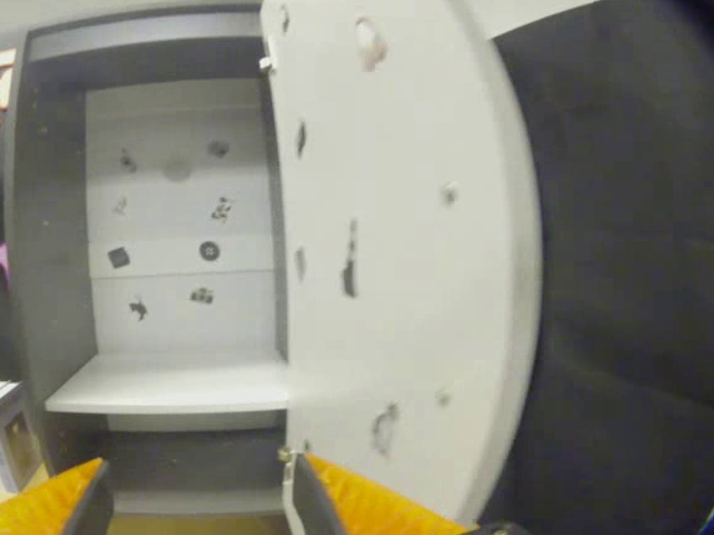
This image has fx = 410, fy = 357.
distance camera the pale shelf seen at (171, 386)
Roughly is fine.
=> The depth is 505 millimeters.
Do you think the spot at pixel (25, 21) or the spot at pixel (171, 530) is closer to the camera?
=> The spot at pixel (171, 530) is nearer the lens.
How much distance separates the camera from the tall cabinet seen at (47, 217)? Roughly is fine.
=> It's 458 millimeters away.
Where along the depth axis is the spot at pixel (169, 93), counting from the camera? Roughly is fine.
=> Its depth is about 690 millimeters.
